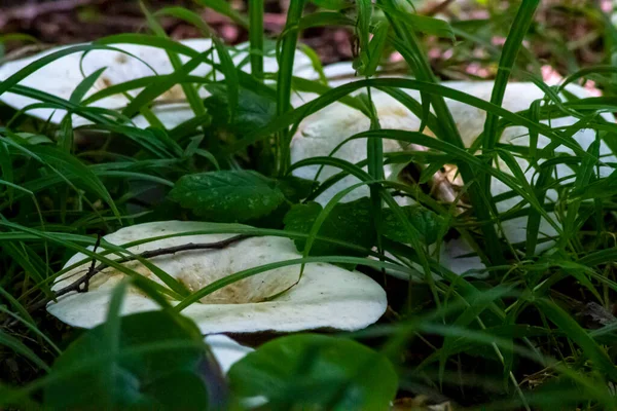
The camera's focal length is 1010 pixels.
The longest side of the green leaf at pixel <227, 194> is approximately 4.7 cm.
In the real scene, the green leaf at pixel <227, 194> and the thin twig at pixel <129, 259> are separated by 6.0 cm, point to point.
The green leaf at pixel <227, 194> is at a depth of 41.6 cm.
